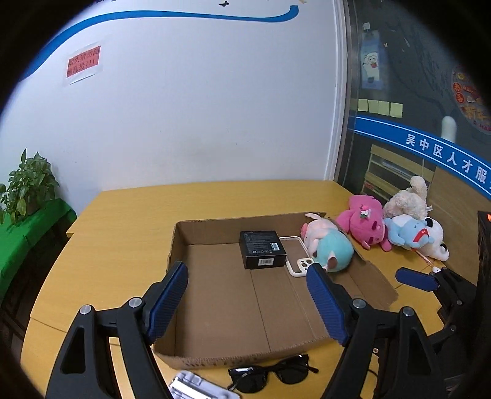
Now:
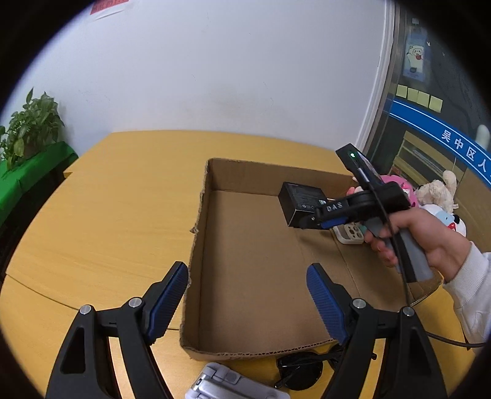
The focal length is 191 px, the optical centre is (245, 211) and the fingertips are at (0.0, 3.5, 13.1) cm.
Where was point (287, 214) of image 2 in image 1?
[244, 259]
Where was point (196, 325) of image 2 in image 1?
[172, 345]
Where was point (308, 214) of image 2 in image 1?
[259, 258]
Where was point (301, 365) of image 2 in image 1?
[246, 375]
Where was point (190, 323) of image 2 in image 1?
[167, 344]
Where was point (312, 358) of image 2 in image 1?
[256, 369]
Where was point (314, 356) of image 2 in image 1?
[259, 368]
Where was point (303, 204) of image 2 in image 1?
[254, 250]
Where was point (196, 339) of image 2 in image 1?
[171, 354]
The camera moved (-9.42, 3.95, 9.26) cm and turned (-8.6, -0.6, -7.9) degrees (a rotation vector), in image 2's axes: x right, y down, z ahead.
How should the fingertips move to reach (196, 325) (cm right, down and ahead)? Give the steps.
Match in image 1: (172, 345)
Lens distortion: too large to triangulate
Depth by eye ≈ 18.3 cm
Right of the camera ≈ -5.6 cm
Down from the camera ≈ 12.9 cm
Offset = (right, down, depth) - fingertips = (-5.6, 12.9, 18.3) - (0.0, 3.5, 13.1) = (-5.6, 9.4, 5.2) cm
Between the fingers? no
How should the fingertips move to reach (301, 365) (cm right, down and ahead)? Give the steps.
Match in image 1: (246, 375)
Lens distortion: too large to triangulate
Depth by eye ≈ 16.4 cm
Right of the camera ≈ 6.5 cm
Down from the camera ≈ 18.3 cm
Offset = (right, down, depth) - fingertips = (6.5, 18.3, 16.4) - (0.0, 3.5, 13.1) = (6.5, 14.8, 3.3) cm
Between the fingers? no
